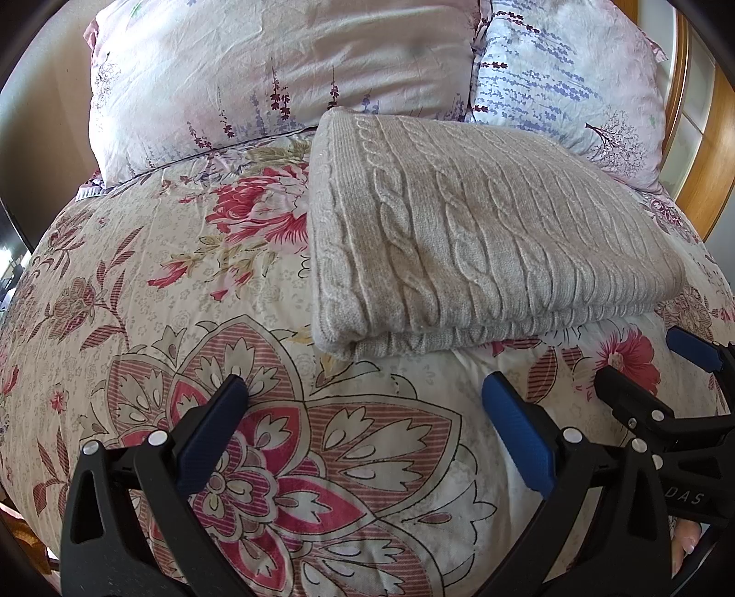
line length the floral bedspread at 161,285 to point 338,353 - 0.13 metres.
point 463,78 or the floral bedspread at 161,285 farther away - Point 463,78.
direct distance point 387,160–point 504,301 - 0.08 metres.
